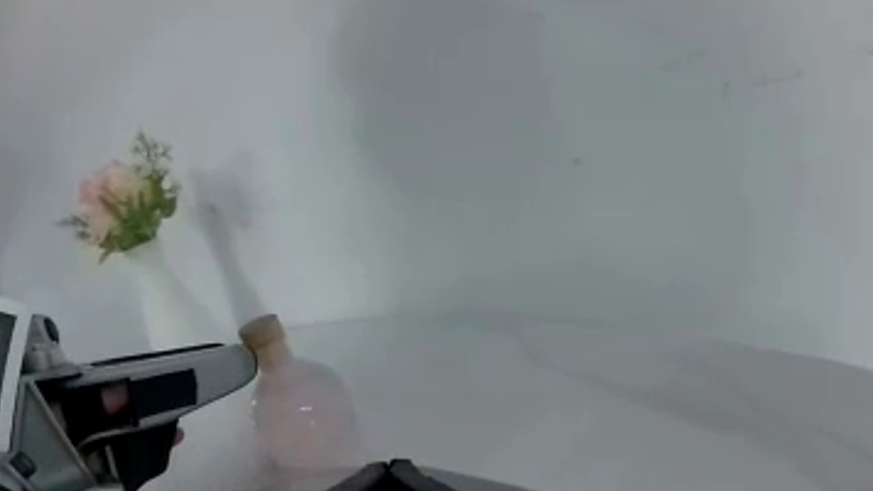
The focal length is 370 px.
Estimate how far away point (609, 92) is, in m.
0.287
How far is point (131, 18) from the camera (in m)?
0.461
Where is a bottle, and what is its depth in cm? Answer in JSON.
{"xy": [305, 416], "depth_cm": 24.6}
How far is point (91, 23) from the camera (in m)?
0.500
